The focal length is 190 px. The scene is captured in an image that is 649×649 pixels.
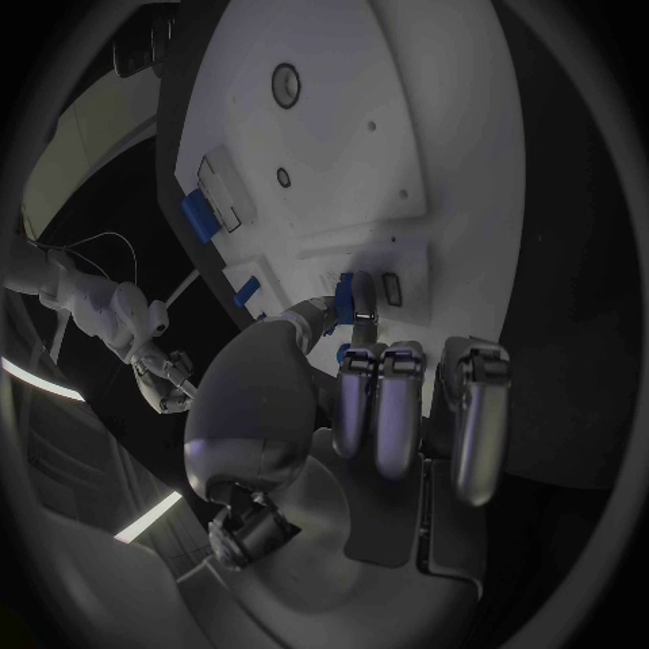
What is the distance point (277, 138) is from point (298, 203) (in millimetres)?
40

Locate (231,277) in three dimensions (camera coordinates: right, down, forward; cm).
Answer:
(-16.5, -6.5, 28.9)

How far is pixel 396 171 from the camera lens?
7.4 centimetres

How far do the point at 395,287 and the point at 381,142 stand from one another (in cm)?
7.3

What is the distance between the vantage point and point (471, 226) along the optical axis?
73 mm

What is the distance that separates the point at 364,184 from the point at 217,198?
16.4 centimetres

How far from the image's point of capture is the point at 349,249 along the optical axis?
0.13 metres

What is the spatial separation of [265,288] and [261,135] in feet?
0.51

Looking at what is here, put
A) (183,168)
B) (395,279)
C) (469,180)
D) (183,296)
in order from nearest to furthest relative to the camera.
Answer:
(469,180) < (395,279) < (183,168) < (183,296)

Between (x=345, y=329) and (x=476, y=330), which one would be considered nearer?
(x=476, y=330)

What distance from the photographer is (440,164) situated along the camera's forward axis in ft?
0.21

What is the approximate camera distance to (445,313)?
4.54 inches

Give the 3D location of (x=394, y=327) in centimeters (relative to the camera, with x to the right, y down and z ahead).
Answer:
(5.9, 0.2, 15.8)

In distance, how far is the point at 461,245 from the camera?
83 millimetres

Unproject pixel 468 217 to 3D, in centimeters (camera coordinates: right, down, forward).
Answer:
(7.2, -4.4, 7.1)

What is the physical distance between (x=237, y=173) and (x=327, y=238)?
4.26 inches

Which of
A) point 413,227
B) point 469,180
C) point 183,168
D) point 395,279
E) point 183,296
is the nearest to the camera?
point 469,180

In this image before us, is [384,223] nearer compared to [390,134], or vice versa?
[390,134]

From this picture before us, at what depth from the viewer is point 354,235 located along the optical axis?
0.407 feet

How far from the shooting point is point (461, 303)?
10.3 centimetres

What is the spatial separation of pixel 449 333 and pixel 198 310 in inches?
47.82

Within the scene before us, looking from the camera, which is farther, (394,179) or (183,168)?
(183,168)

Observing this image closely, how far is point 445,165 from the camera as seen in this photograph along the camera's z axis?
6.4cm
